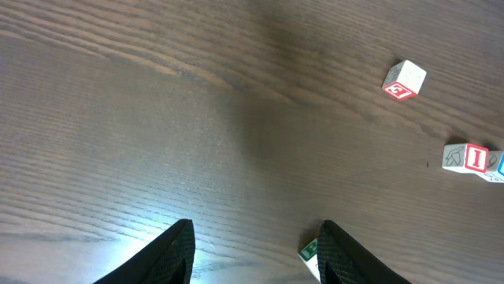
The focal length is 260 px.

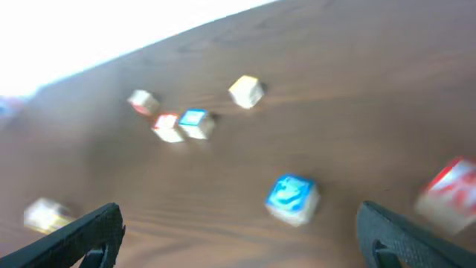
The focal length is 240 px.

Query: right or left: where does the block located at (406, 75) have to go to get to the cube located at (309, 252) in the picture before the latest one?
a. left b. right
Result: a.
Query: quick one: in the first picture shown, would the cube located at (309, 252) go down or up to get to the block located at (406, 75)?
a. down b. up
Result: b.
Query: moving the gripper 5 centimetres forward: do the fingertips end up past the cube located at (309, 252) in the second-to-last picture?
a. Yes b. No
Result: b.
